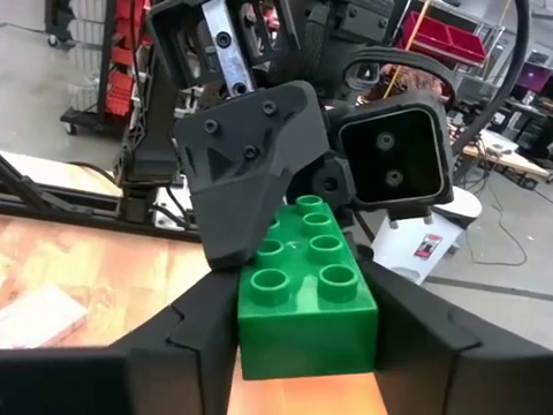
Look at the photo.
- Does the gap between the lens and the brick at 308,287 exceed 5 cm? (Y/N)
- Y
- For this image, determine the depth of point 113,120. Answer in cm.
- 251.9 cm
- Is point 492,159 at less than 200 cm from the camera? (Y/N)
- N
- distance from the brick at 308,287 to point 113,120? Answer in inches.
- 108.3 in
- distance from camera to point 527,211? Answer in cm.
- 419.8 cm
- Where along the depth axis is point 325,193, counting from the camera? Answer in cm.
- 17.8 cm
